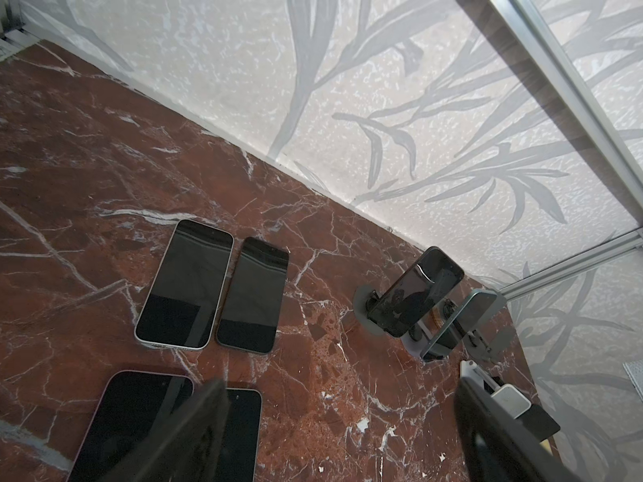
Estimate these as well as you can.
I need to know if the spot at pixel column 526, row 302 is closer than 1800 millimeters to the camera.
yes
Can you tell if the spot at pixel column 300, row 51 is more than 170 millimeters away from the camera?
yes
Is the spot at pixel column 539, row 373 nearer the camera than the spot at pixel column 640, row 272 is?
no
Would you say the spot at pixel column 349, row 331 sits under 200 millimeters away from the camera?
no
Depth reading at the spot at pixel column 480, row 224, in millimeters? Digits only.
646
